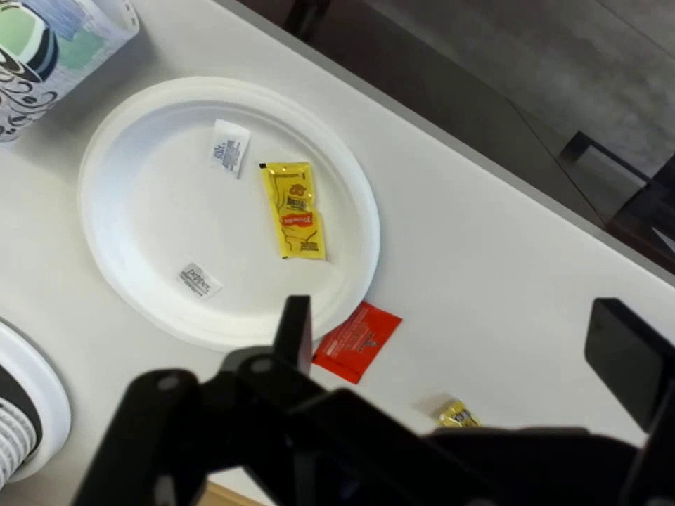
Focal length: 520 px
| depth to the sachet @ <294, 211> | 39 cm |
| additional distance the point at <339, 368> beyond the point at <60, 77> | 15 cm |
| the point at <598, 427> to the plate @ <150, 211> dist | 43 cm |
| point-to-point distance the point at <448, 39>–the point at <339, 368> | 88 cm |
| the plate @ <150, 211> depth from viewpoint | 40 cm |
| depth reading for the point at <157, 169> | 39 cm |
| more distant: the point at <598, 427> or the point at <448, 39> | The point at <448, 39> |
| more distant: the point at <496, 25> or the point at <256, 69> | The point at <496, 25> |
